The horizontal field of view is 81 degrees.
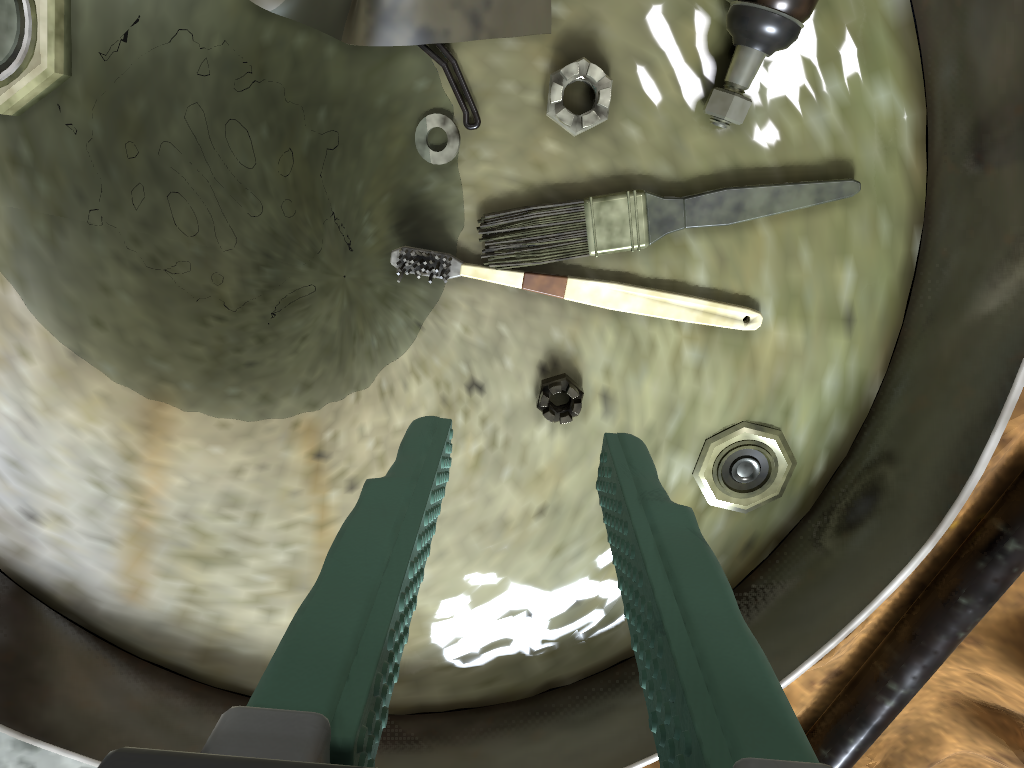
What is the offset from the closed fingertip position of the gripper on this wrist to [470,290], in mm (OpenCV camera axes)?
(-24, -66, 134)

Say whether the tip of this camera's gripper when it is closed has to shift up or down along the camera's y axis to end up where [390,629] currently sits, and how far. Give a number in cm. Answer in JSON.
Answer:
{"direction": "down", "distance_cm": 1.7}

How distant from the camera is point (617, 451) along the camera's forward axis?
6.01 inches

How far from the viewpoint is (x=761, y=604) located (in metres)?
0.335

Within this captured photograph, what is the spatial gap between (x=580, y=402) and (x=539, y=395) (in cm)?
2.1

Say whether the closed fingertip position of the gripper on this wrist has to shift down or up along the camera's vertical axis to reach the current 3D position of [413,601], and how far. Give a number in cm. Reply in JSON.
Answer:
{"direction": "down", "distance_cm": 2.1}

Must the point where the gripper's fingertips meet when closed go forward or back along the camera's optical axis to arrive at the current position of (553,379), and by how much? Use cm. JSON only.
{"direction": "forward", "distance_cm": 14.1}

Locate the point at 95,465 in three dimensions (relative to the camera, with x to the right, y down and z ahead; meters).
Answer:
(-0.232, 0.045, 0.337)

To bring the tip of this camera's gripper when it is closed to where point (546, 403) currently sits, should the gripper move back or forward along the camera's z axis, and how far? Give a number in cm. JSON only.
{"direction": "forward", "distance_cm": 13.5}

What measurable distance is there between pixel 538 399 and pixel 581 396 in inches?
0.86

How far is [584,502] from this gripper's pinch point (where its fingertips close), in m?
0.181

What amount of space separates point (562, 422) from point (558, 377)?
2.3 centimetres

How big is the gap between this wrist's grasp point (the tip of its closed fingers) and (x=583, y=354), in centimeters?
15.0

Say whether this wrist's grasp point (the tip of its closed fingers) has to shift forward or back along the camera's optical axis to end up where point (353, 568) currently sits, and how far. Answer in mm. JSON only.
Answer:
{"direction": "back", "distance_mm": 68}

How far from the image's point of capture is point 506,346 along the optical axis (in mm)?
309

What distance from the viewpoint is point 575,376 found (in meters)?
0.314

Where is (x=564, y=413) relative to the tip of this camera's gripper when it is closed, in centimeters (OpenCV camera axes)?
(2.3, -0.4, 14.1)

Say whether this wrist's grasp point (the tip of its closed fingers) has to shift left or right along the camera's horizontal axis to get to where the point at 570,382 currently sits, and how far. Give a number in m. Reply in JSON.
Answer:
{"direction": "right", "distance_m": 0.026}

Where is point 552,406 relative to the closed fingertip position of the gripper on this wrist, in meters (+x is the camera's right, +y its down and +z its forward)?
(0.017, -0.007, 0.146)

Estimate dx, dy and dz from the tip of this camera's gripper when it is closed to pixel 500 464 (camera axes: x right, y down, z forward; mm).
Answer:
(-10, 25, 164)
